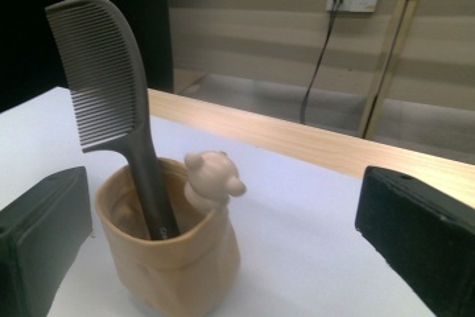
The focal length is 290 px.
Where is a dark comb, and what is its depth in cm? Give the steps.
Pixel: (116, 112)
Endpoints: (78, 130), (148, 111)
Apparent span = sqrt((148 - 78)^2 + (130 - 111)^2) = 73 px
Real span ≈ 4.7 cm
Depth = focal length * real span / apparent span = 290 * 4.7 / 73 = 18.7 cm
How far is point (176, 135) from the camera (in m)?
0.358
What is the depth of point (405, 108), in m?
1.224
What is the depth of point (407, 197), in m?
0.074
